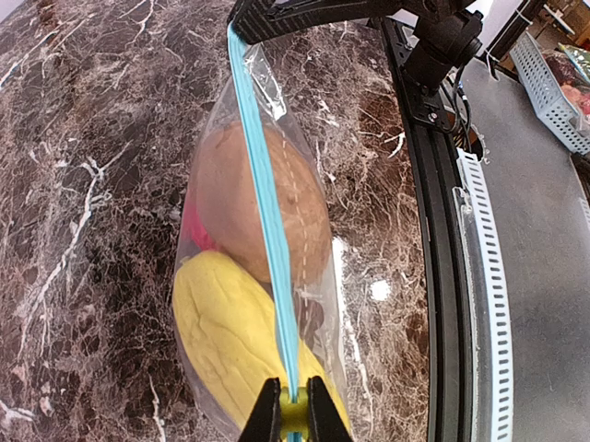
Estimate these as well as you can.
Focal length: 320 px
> Using depth, how far is the spot at pixel (135, 235) from the spot at pixel (155, 410)? Give it in m. Tell me briefly.
That's roughly 0.144 meters.
> Does the spot at pixel (155, 410) sit beyond the 0.1 meters mark from the camera? Write 1 for yes and 0 for no.
1
> For the spot at pixel (306, 223) and the spot at pixel (467, 173), which is farther from the camera? Tell me briefly.
The more distant is the spot at pixel (467, 173).
> I'm checking: the spot at pixel (135, 235) further than 0.2 meters from the camera? Write 1 for yes and 0 for no.
1
> What's the camera depth reading for the spot at pixel (207, 303)? Give it in m. Tell me briefly.
About 0.126 meters from the camera.
> What distance is the spot at pixel (399, 138) from the camera at? Give it in m. Tell me briefly.
0.367 meters, roughly.
> Say how far the spot at pixel (207, 303) is from the spot at pixel (306, 223). Give it in m. Tell me briefly.
Looks like 0.053 meters.
> So how far away from us is the spot at pixel (74, 121) in this picture? Give it in m. Tell me briefly.
The depth is 0.279 meters.
